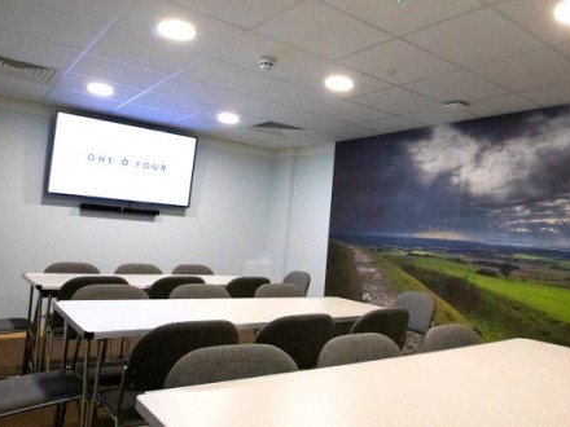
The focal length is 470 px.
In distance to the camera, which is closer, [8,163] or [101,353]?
[101,353]

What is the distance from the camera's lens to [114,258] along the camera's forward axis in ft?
20.0

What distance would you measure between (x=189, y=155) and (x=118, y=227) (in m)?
1.19

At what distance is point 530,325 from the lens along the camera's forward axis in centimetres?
374

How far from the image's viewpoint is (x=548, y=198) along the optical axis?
372cm

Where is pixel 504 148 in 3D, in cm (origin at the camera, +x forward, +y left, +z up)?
(413, -205, 61)

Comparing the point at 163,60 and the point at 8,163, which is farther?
the point at 8,163

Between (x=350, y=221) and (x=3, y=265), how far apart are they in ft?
12.1

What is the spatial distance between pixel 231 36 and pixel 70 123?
3.19m

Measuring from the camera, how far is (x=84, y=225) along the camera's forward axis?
593cm

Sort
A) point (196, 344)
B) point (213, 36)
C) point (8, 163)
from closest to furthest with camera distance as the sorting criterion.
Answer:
1. point (196, 344)
2. point (213, 36)
3. point (8, 163)

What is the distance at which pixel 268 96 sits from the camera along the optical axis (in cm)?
433

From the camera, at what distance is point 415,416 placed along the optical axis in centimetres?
128

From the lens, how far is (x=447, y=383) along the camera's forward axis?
157cm

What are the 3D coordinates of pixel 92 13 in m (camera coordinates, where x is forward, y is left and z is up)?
(3.01, 1.08, 1.16)

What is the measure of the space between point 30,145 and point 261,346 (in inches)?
188

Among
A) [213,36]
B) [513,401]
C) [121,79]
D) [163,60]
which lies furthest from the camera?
[121,79]

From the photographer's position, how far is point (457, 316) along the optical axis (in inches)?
173

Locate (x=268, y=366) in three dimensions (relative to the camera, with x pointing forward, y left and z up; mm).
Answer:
(1771, 49, -560)

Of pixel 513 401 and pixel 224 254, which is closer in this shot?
pixel 513 401

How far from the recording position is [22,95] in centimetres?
535

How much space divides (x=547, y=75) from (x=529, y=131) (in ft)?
3.16

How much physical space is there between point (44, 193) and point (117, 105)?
50.9 inches
